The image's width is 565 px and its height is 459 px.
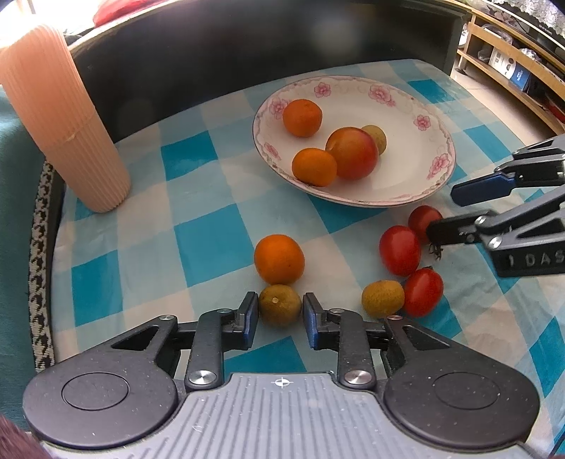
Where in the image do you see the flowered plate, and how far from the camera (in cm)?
(417, 177), 20.7 cm

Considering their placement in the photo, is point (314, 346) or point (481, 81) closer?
point (314, 346)

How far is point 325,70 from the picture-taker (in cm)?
30.5

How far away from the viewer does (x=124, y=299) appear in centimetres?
17.6

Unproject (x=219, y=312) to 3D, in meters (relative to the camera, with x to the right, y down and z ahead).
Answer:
(-0.027, 0.032, 0.110)

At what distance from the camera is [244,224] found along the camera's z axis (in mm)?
206

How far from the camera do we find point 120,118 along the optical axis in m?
0.252

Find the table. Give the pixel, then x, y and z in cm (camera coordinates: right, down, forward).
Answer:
(198, 233), at (-6.7, -0.5, 20.4)

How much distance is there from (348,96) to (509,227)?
0.744ft

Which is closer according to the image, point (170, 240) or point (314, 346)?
point (314, 346)

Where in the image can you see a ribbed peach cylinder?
(60, 120)

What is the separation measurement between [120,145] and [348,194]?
277 mm

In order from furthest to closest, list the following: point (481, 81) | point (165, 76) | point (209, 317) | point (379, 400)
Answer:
point (481, 81) → point (165, 76) → point (209, 317) → point (379, 400)

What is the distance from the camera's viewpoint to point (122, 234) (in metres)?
0.206

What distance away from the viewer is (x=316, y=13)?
22.8 cm

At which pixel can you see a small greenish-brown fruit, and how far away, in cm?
(280,304), 14.5 cm

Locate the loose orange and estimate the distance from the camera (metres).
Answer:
[279, 260], 0.160 metres

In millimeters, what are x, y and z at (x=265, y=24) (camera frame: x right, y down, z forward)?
(-19, -242, 224)

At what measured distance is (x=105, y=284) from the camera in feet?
0.598

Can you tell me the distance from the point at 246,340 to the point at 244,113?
0.258 m

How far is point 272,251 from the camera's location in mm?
161

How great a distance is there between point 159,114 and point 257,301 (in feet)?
0.879
